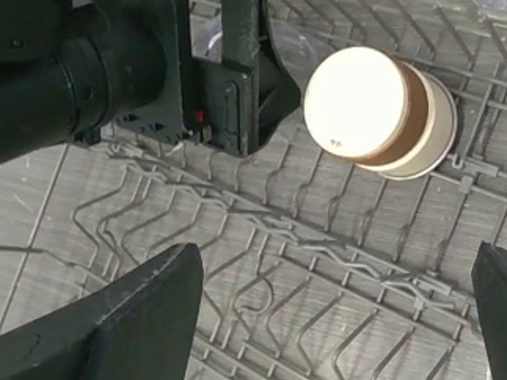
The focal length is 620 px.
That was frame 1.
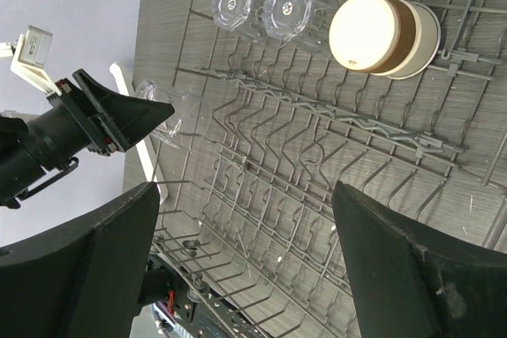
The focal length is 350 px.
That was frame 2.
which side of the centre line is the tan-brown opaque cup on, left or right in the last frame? right
